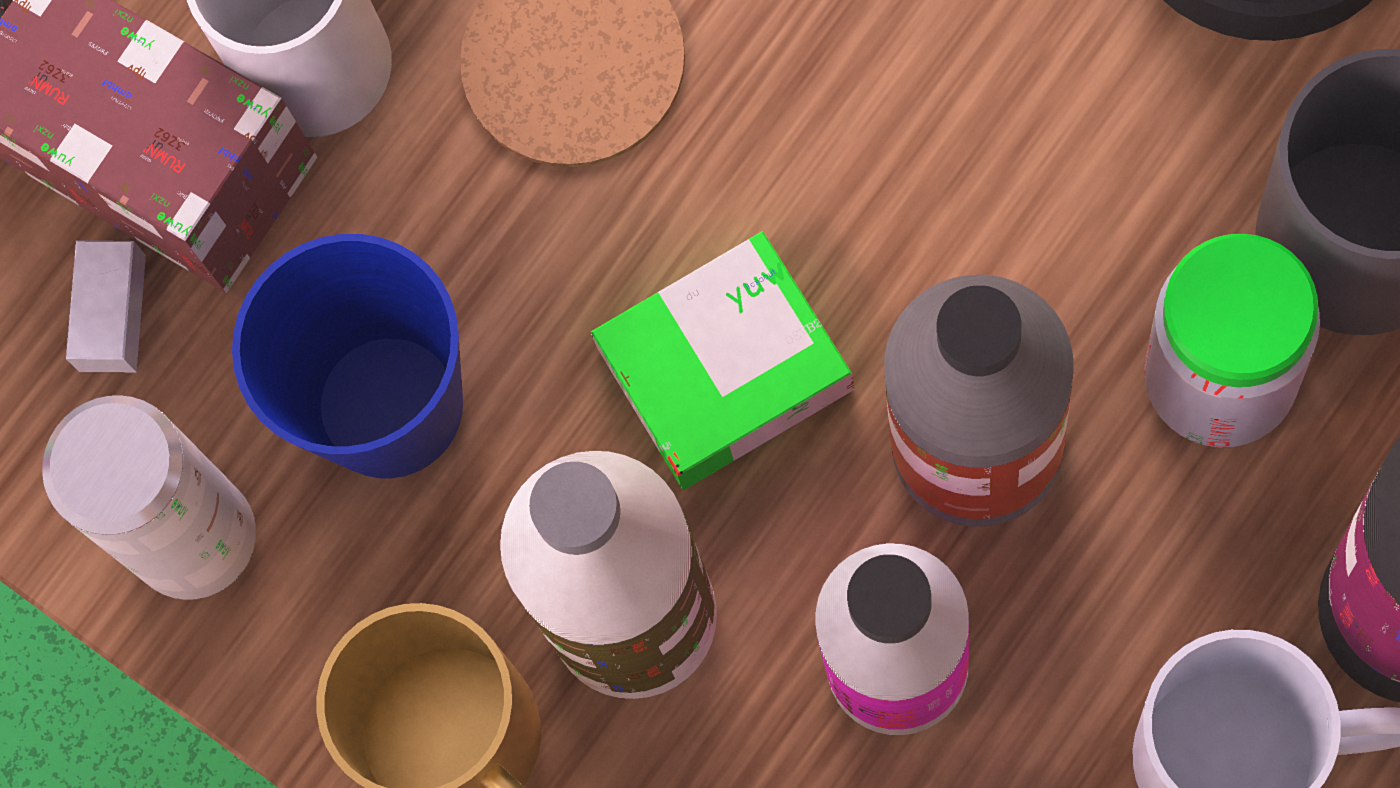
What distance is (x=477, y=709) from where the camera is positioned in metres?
1.273

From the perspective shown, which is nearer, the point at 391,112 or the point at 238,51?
the point at 238,51

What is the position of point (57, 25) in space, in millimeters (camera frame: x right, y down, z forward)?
(-260, -149, 1286)

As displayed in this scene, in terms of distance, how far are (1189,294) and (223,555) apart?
0.393 m

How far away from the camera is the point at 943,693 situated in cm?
120.3

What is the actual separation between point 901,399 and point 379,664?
0.802 ft

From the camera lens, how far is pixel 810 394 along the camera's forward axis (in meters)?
1.271

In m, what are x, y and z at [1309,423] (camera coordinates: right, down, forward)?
(0.245, 0.012, 1.279)

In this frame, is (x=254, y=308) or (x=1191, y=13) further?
(x=1191, y=13)

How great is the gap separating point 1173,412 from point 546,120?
291 mm

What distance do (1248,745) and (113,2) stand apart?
1.778 feet

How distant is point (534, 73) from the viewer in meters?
1.340

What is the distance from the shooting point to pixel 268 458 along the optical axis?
1.311 m

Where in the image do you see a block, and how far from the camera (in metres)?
[106,306], 1.310 metres

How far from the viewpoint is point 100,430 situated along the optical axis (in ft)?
3.867

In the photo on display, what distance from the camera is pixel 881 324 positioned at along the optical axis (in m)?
1.304

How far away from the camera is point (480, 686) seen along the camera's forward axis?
1275 mm

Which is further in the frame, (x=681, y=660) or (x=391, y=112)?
(x=391, y=112)

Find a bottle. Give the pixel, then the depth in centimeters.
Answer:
[978, 398], 114.4 centimeters
